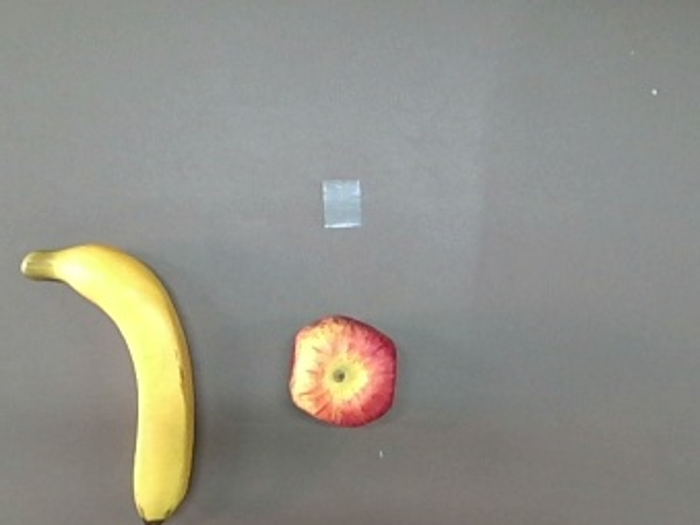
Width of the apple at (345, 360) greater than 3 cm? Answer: yep
